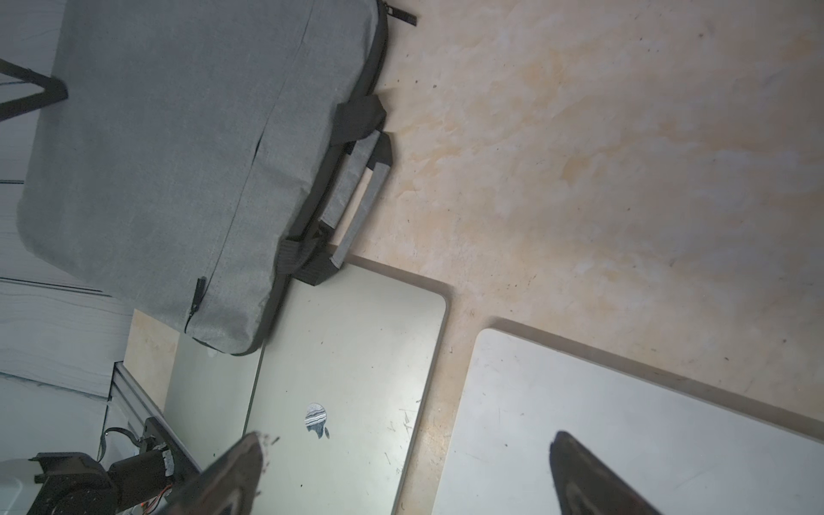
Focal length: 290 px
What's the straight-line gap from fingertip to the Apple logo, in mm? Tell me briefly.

238 millimetres from the fingertips.

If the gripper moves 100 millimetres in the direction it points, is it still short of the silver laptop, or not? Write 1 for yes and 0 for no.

1

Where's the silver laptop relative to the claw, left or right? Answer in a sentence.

Pretty sure it's left.

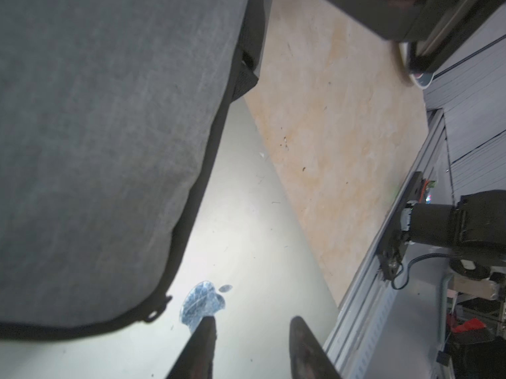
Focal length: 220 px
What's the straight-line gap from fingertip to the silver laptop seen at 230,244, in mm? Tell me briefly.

63 millimetres from the fingertips.

